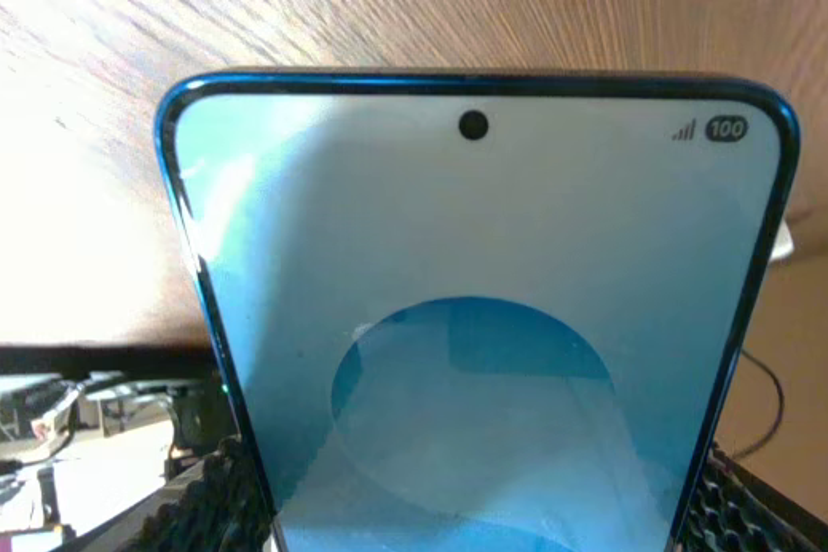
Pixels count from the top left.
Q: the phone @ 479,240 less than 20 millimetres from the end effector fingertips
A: no
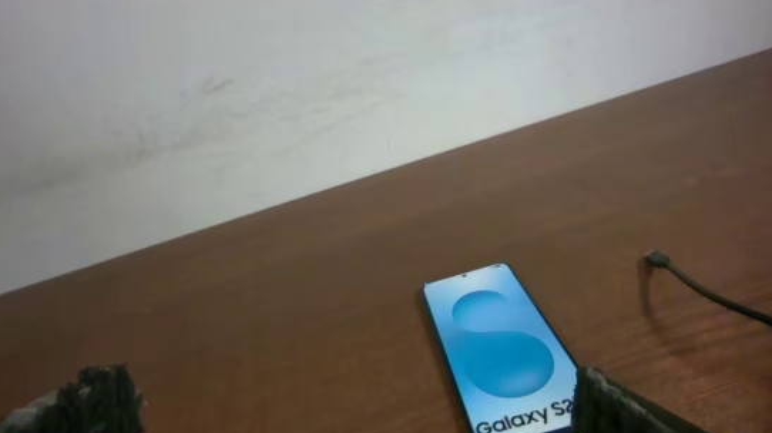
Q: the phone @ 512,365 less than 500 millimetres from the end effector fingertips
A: yes
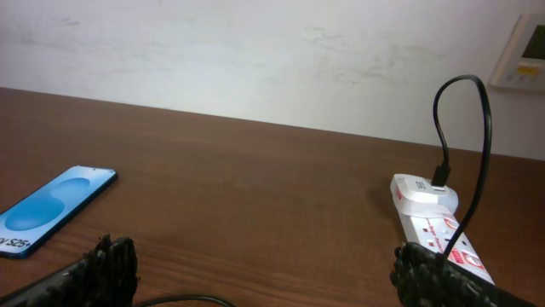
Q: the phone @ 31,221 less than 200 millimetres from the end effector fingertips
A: no
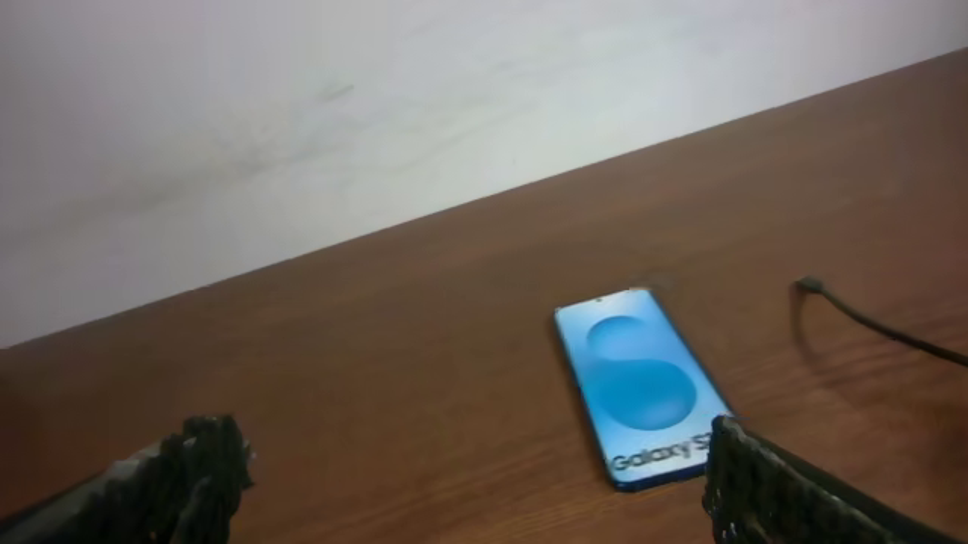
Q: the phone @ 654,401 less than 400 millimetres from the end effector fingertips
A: yes
